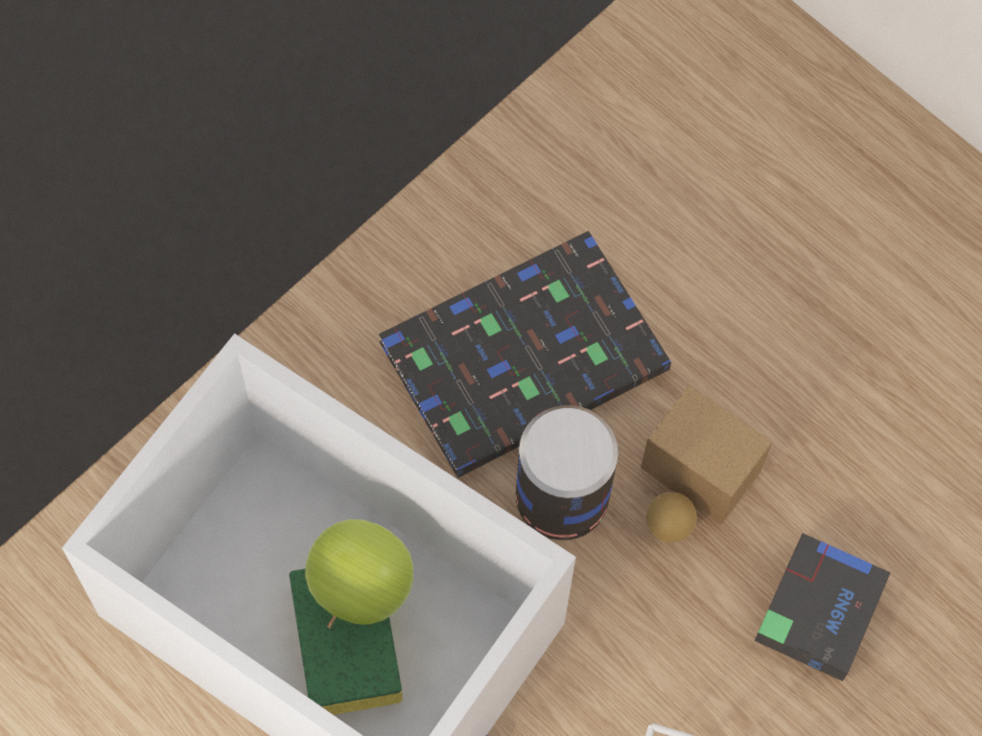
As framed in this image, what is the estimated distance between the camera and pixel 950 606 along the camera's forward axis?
168.2 cm

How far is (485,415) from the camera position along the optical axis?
171.9cm

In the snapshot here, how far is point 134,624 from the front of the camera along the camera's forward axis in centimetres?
159.4

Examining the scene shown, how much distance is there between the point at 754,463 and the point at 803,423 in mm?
103

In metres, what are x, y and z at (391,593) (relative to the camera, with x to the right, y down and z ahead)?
(-0.072, 0.164, 1.566)

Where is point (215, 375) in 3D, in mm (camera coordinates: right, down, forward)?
(-200, 5, 1563)

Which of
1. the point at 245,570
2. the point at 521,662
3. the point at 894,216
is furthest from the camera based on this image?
the point at 894,216

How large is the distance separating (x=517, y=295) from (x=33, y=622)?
1.524ft

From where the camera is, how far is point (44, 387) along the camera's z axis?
7.946 ft

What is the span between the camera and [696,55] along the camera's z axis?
1.870 metres

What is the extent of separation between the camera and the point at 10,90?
2568 mm

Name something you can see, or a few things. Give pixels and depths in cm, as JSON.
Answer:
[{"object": "box", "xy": [823, 607], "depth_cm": 165.2}]

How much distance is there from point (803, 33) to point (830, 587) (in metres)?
0.513

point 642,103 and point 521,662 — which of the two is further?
point 642,103

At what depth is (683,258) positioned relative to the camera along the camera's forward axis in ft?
5.886

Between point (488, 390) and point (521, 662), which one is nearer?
point (521, 662)

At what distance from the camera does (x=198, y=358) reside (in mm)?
2438

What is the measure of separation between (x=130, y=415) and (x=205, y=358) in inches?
4.17
